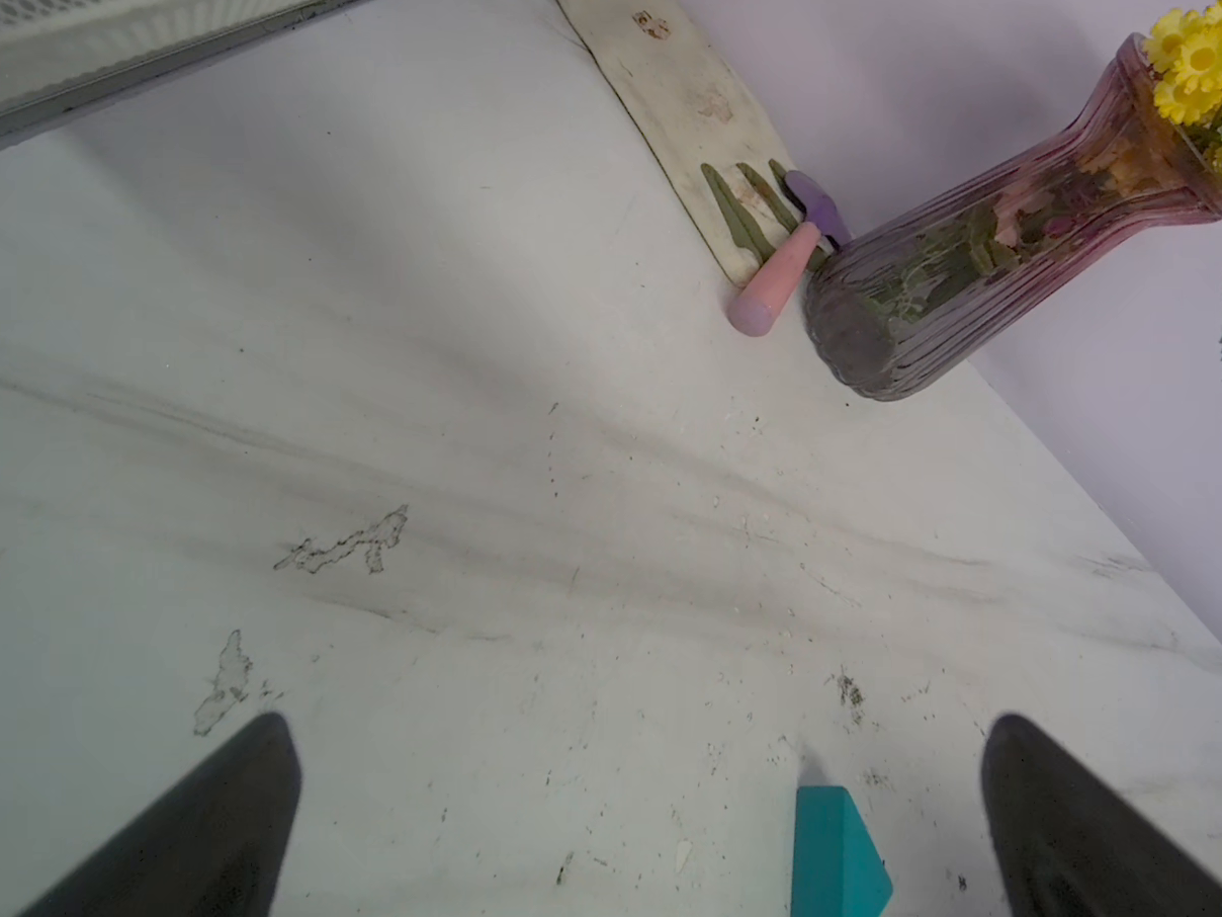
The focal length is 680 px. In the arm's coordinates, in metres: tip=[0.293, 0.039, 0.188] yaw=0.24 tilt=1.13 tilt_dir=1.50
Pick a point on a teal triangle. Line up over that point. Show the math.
Teal triangle: at (843, 889)
Going straight down, the gripper lands at: (339, 807)
Error right in the picture ≈ 0.189 m
Error up in the picture ≈ -0.025 m
Picture right, in the arm's axes = (cos(yaw), sin(yaw)) = (cos(0.24), sin(0.24)) = (0.971, 0.238)
Picture up, in the arm's axes = (-sin(yaw), cos(yaw)) = (-0.238, 0.971)
Move = error right × picture right + error up × picture up = 0.189 × (0.971, 0.238) + (-0.025) × (-0.238, 0.971) = (0.189, 0.021) m
New position = tip + move = (0.293, 0.039) + (0.189, 0.021) = (0.482, 0.060) m
Length of the move = √(0.189² + 0.021²) = 0.190 m
Lined up before the move (within 0.02 m)? 0.190 ≥ 0.02, so no
